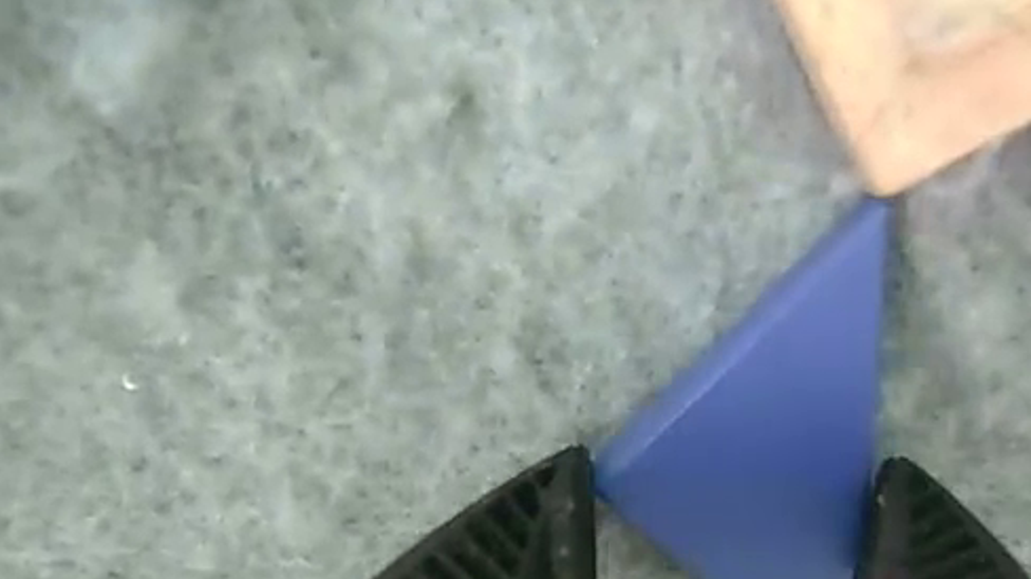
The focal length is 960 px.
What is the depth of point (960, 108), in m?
0.102
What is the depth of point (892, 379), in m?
0.122
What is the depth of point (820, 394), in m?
0.111
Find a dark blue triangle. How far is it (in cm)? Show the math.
Position in the image: (742, 470)
Edges: (622, 429), (873, 447)
Span in pixels = sqrt((873 - 622)^2 + (447 - 429)^2) = 252 px
True span ≈ 3.0 cm
Distance = focal length * true span / span in pixels = 960 * 3.0 / 252 = 11.4 cm
